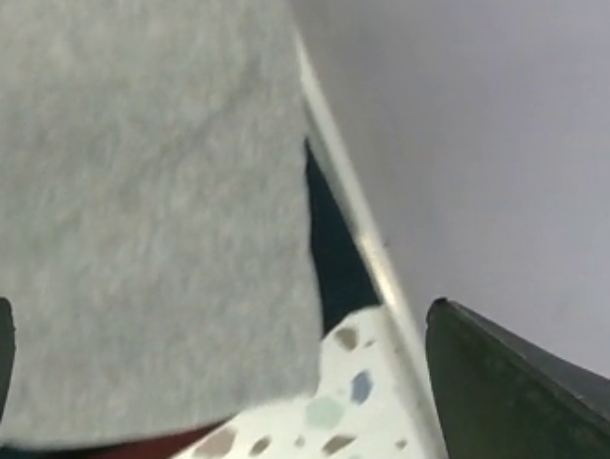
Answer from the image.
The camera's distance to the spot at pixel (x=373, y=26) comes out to 33.6 centimetres.
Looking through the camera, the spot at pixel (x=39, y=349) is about 25.7 centimetres away.
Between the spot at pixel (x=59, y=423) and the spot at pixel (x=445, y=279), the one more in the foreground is the spot at pixel (x=59, y=423).
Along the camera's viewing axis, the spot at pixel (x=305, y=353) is 30.0 centimetres out.
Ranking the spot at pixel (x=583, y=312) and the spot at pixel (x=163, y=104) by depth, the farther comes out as the spot at pixel (x=583, y=312).
